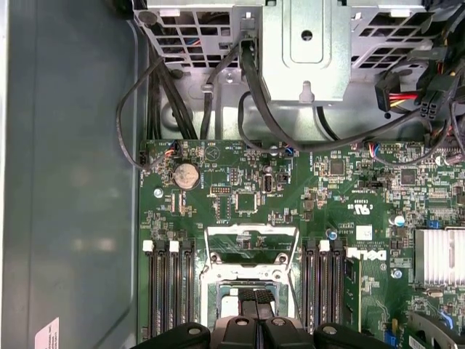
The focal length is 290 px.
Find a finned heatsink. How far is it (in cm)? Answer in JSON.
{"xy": [439, 254], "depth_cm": 22.1}
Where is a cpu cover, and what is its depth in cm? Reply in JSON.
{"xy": [252, 246], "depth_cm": 23.5}
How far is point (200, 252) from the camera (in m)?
0.236
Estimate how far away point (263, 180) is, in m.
0.233
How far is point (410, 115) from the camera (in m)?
0.214
